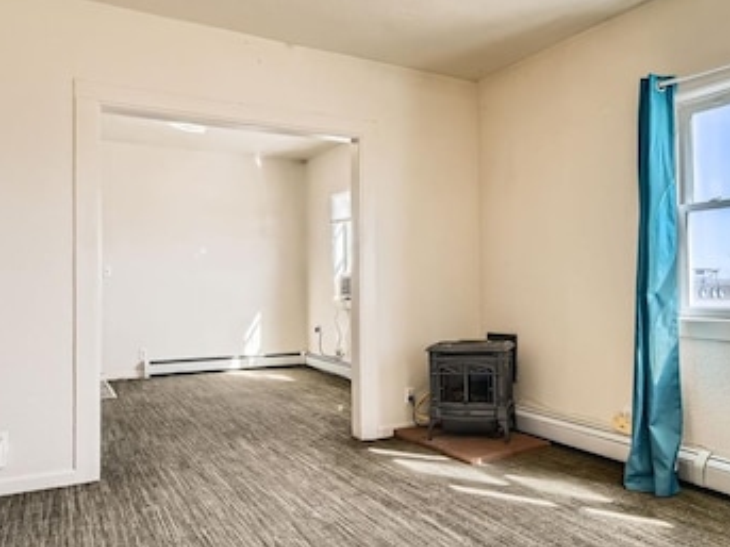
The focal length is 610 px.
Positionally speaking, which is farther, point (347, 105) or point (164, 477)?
point (347, 105)

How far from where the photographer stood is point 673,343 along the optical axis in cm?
302

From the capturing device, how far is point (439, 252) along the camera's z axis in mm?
4585

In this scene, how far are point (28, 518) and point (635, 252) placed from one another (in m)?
3.35

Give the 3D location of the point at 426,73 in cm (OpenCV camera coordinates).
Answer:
(49, -151, 454)

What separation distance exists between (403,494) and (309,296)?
15.9ft

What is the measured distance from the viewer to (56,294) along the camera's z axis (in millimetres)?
3472

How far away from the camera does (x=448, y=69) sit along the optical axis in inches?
176

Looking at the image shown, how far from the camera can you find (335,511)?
2968 mm

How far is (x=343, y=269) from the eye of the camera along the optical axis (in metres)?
7.10

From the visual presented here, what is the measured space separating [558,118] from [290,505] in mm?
2838

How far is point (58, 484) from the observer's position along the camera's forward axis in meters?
3.46

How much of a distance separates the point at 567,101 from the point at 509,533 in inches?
104

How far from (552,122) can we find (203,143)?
14.5 ft

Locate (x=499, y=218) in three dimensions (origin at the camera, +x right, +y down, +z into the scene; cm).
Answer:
(103, -42, 450)

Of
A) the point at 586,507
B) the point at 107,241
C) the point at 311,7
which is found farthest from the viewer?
the point at 107,241

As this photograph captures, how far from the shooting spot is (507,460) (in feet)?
12.0

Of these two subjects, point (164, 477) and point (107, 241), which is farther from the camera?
point (107, 241)

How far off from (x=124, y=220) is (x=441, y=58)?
4388mm

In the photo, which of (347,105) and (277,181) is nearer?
(347,105)

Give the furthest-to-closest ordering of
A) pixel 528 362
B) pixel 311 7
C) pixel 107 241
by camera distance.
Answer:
pixel 107 241
pixel 528 362
pixel 311 7

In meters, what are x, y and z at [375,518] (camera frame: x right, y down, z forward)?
(0.07, 1.14, 2.86)

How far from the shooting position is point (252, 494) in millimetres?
3262
